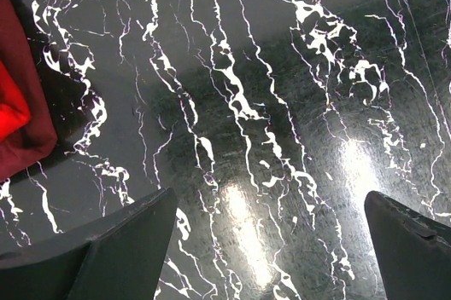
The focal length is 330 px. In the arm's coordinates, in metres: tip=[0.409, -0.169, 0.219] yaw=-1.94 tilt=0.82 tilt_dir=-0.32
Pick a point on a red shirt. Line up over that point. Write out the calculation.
Red shirt: at (16, 119)
Where the gripper would land: (280, 166)
Offset right in the picture ≈ -0.250 m
Offset up in the picture ≈ 0.044 m
Picture right, in the arm's axes = (cos(yaw), sin(yaw)) = (cos(-1.94), sin(-1.94)) = (-0.361, -0.933)
Picture up, in the arm's axes = (-sin(yaw), cos(yaw)) = (0.933, -0.361)
Move = offset right * picture right + offset up * picture up = -0.250 * (-0.361, -0.933) + 0.044 * (0.933, -0.361) = (0.131, 0.217) m
New position = tip + move = (0.409, -0.169) + (0.131, 0.217) = (0.540, 0.048) m
Distance to move = sqrt(0.131^2 + 0.217^2) = 0.253 m
Lined up already (within 0.02 m)? 0.253 >= 0.02, so no
